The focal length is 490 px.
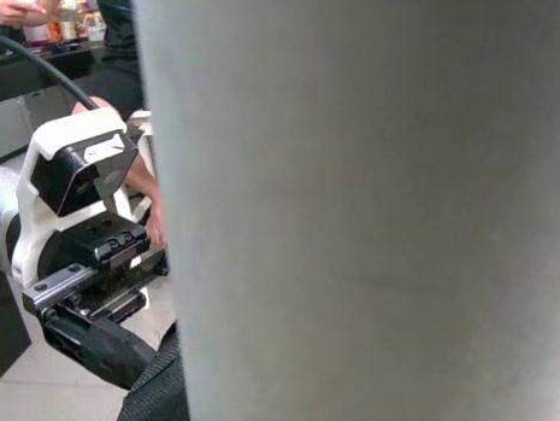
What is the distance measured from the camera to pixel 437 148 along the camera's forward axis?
0.137 ft

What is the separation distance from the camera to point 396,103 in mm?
41

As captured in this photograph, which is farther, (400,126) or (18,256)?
(18,256)

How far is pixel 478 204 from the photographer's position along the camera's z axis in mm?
43

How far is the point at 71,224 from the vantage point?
0.845 ft

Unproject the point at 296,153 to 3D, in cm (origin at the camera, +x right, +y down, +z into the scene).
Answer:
(0.2, -0.5, 4.5)

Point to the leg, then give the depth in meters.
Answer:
[383,241], 0.045 meters

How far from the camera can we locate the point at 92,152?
0.23 m

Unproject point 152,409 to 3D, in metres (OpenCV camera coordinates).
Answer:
(-0.018, 0.029, 0.070)

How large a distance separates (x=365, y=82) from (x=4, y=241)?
0.966 ft

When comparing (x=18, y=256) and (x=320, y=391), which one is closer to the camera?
(x=320, y=391)

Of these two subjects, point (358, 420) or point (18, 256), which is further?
point (18, 256)

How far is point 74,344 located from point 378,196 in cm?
22.1

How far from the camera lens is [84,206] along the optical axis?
26.0 cm

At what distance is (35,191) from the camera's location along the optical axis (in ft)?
0.79

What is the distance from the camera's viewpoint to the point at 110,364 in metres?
0.23
